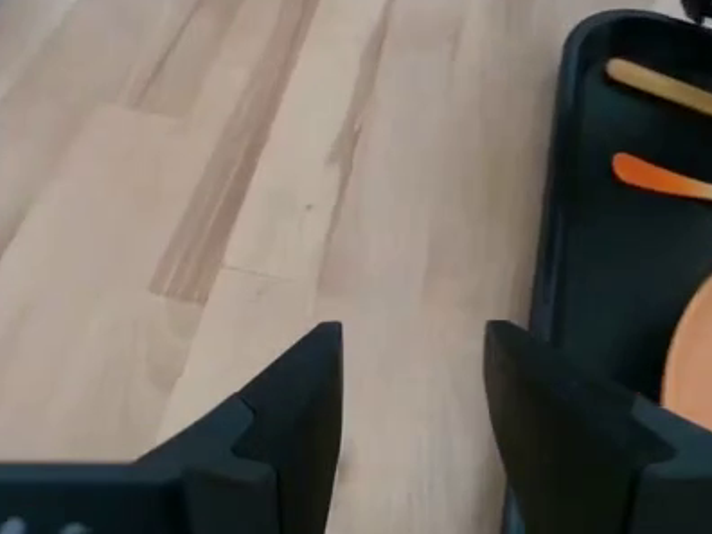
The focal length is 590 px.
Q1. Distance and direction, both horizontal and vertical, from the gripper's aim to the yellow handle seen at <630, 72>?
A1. right 158 mm, up 29 mm

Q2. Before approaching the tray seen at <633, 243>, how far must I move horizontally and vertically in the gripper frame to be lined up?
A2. right 131 mm, down 49 mm

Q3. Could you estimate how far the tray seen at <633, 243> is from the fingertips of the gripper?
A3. 232 mm

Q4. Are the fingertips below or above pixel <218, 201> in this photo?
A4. below

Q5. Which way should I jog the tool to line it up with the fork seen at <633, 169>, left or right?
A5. right

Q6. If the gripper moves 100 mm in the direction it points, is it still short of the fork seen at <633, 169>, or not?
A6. yes

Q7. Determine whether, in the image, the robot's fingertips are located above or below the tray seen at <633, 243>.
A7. below

